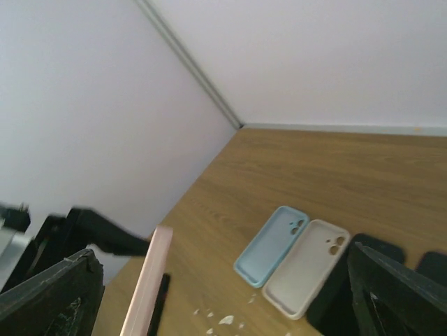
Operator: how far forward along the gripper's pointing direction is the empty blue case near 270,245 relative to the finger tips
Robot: 30.8 cm
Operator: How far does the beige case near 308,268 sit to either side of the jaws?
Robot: 12.6 cm to the right
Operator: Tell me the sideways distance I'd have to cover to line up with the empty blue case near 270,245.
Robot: 8.2 cm to the right
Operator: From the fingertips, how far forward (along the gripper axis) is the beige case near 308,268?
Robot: 23.4 cm
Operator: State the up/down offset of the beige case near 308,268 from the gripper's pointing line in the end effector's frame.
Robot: 24.6 cm down
